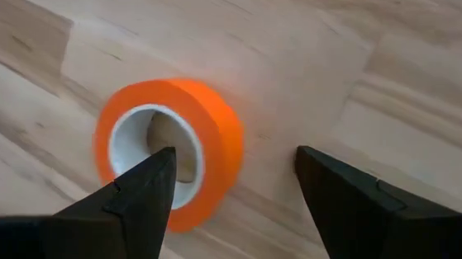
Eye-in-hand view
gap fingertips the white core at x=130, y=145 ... 5.5 centimetres
